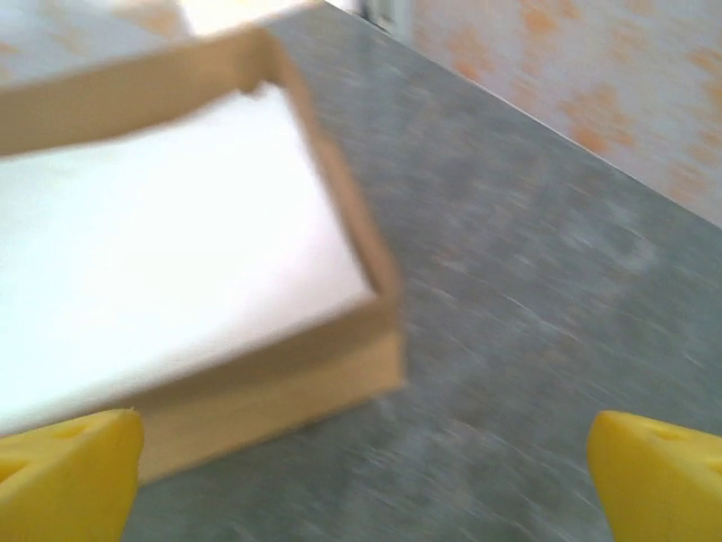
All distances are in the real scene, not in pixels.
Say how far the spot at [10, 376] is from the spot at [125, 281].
about 0.049 m

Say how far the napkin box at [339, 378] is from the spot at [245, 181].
about 0.112 m

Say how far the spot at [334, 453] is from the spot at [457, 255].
about 0.103 m

